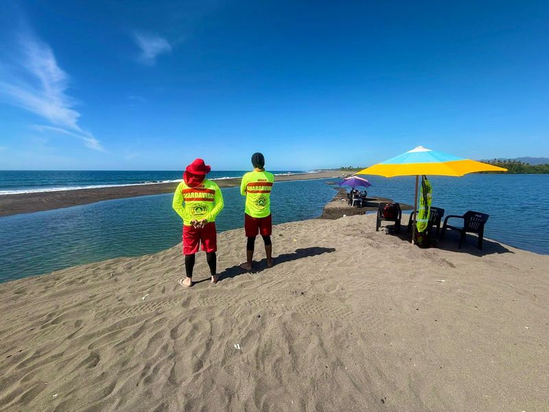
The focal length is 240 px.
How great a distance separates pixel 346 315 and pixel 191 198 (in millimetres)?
3119

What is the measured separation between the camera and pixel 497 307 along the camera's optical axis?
3.63 m

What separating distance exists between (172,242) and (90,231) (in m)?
4.62

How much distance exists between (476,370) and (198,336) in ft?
10.4

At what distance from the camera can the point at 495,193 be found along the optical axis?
22.2 m

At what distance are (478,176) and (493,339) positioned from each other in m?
78.4

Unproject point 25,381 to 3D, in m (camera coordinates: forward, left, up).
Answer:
(2.55, 2.62, -1.85)

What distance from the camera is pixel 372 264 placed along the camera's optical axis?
5395 millimetres

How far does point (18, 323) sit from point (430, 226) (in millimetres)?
8984

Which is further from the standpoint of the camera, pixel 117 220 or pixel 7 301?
pixel 117 220

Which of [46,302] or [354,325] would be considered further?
[46,302]

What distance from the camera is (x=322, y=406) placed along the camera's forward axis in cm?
224

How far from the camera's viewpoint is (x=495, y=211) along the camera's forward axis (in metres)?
13.8

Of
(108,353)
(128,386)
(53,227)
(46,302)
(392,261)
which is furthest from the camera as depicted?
(53,227)

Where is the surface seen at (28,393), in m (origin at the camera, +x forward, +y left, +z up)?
(2.40, 2.44, -1.86)

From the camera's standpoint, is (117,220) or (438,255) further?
(117,220)

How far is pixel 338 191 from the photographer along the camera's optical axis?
30812mm

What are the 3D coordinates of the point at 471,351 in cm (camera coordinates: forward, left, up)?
(279, -227, -168)

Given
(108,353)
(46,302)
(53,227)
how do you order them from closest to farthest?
1. (108,353)
2. (46,302)
3. (53,227)

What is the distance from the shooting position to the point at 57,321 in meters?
3.62

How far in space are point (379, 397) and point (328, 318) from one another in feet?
3.93

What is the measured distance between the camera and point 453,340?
2.98 metres

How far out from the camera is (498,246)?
6.66 meters
